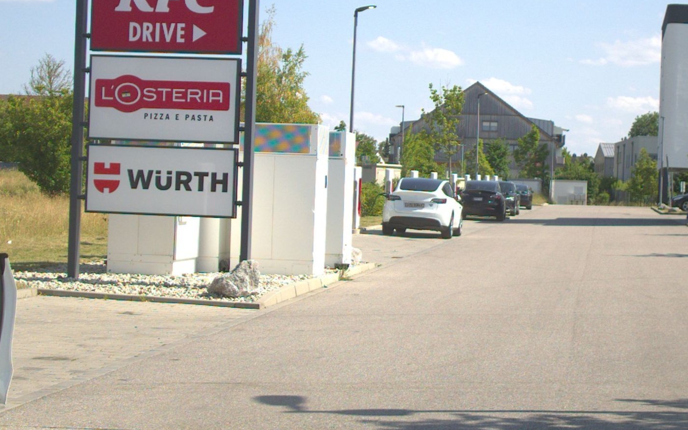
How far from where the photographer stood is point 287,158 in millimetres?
24479

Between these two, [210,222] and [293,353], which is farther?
[210,222]

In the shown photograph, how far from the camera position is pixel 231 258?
24644 millimetres

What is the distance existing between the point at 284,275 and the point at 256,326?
621 cm

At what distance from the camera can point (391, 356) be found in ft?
48.5

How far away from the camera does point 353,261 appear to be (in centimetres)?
2707

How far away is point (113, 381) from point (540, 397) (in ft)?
10.8

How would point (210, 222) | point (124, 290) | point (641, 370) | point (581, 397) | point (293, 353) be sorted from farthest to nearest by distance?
point (210, 222)
point (124, 290)
point (293, 353)
point (641, 370)
point (581, 397)

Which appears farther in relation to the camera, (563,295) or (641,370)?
(563,295)

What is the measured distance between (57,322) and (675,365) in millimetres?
6472

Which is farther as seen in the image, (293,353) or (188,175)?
(188,175)

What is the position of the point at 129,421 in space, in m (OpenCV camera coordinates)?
(-1.38, 1.31, 10.67)

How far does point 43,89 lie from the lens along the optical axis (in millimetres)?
57504

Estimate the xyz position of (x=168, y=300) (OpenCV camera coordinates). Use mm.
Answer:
(-2129, 1034, 20177)

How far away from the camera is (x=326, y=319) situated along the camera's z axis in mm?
18613

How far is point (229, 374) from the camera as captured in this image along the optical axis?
13.2 meters

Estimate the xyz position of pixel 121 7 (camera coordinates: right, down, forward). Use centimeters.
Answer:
(-290, -269, 2170)

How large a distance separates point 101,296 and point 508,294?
219 inches

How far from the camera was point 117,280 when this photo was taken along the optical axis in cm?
2162

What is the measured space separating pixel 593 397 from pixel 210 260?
13.3 metres

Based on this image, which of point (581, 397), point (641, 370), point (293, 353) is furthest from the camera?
point (293, 353)

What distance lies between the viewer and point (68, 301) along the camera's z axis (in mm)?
19458

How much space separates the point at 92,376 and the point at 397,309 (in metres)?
7.03
